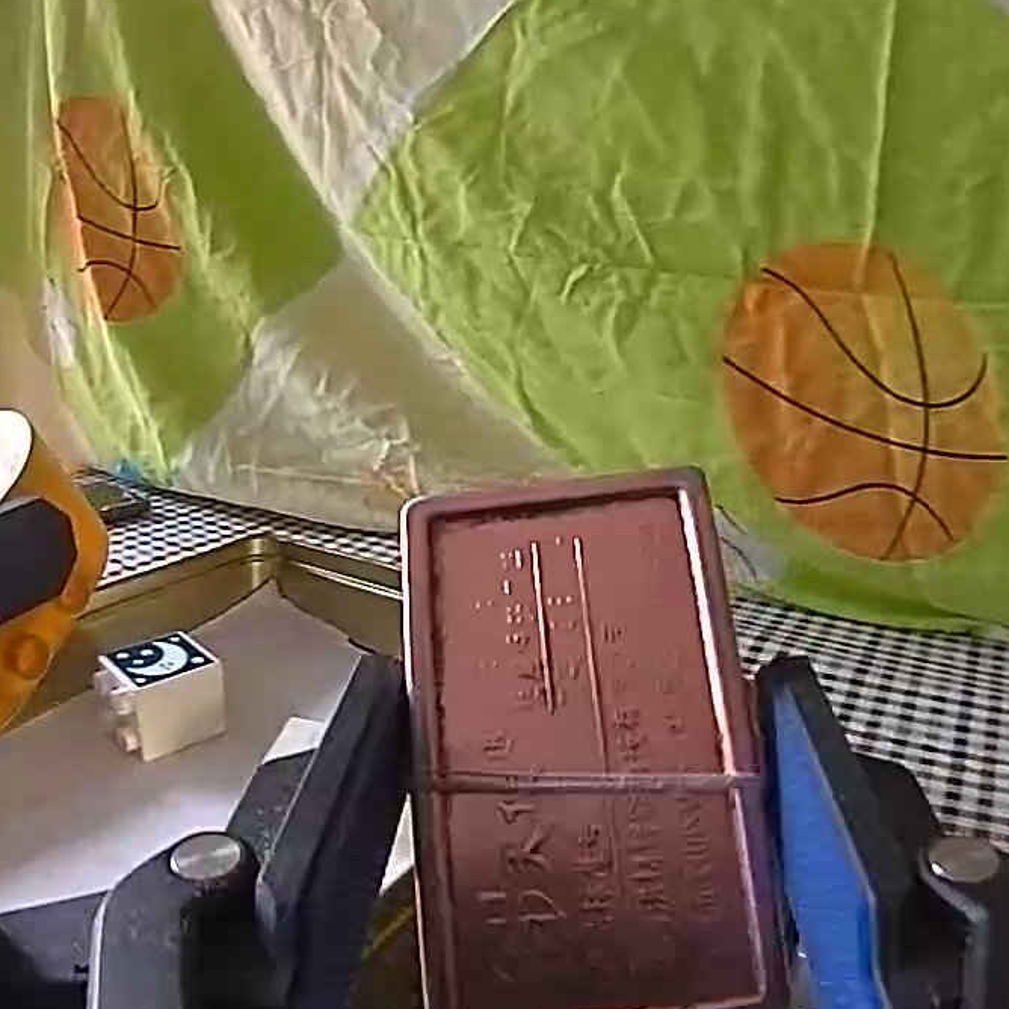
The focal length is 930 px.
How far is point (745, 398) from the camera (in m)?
0.470
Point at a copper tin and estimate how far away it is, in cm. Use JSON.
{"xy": [595, 875], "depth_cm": 9.6}
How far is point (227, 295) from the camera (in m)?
0.575
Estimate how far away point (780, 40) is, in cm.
43.4
